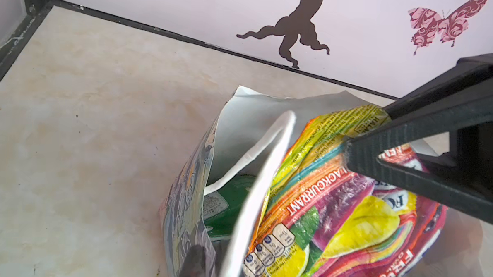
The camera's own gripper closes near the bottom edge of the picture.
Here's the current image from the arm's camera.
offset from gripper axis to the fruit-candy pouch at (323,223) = right by 66 millimeters, then down by 39 millimeters
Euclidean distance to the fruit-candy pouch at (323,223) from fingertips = 91 millimeters
